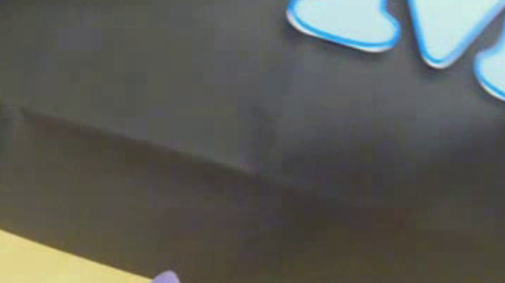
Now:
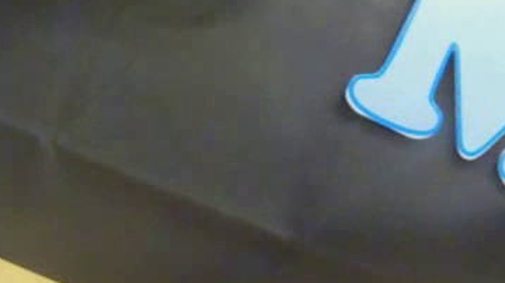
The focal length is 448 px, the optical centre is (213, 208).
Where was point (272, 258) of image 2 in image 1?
[247, 201]
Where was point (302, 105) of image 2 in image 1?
[251, 38]
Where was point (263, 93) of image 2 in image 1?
[206, 30]
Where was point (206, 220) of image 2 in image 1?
[172, 166]
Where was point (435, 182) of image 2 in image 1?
[407, 98]
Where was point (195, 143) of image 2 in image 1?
[149, 88]
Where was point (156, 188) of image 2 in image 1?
[119, 138]
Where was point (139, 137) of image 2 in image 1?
[97, 90]
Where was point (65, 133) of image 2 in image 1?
[31, 97]
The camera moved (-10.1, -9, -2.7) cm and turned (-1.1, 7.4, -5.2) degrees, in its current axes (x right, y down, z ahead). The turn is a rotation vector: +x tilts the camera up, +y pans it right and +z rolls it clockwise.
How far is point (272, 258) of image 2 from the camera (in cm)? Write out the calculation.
Match in image 1: (247, 201)
Lens distortion: too large to triangulate
Depth ≈ 55.4 cm
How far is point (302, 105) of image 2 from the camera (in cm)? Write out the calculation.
Match in image 1: (251, 38)
Lens distortion: too large to triangulate
Depth ≈ 48.9 cm
